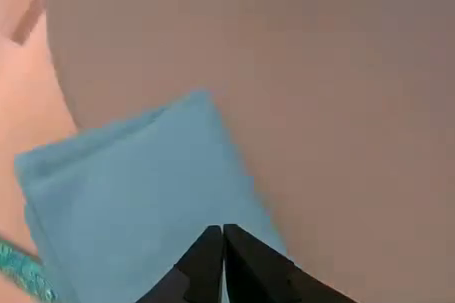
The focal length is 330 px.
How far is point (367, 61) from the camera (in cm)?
18.5
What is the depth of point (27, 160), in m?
0.188
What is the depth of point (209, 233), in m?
0.094
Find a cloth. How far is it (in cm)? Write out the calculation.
Location: (128, 186)
Endpoints: (37, 245), (244, 171)
Size in pixels = sqrt((244 - 37)^2 + (245 - 171)^2) = 220 px
Real size: about 12.6 cm
Depth = focal length * real size / size in pixels = 330 * 12.6 / 220 = 18.9 cm
